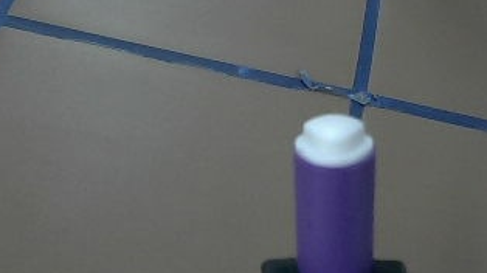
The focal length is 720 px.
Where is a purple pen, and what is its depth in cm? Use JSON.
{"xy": [332, 149], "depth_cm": 13.4}
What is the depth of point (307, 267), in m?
0.143
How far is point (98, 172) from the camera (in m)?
0.412
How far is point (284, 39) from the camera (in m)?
0.494
